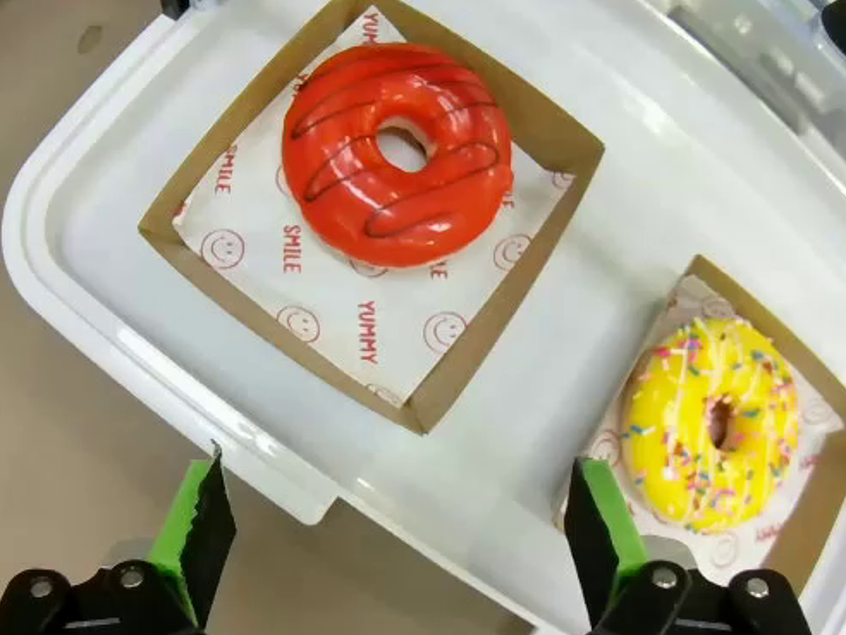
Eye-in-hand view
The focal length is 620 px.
### how far away is the red donut at x=391, y=217 from the camera in this shot
No need to be exact. Answer in a sentence.
The range from the camera to the red donut at x=391, y=217 is 23 cm.

### What width must the gripper clear to close on the red donut at x=391, y=217? No need to be exact. Answer in a sentence.
From the image, the width of the red donut at x=391, y=217 is estimated at 9 cm.

### I need the width of the brown cardboard box at x=551, y=136. No need to be exact. Answer in a sentence.
Measured across, the brown cardboard box at x=551, y=136 comes to 14 cm.

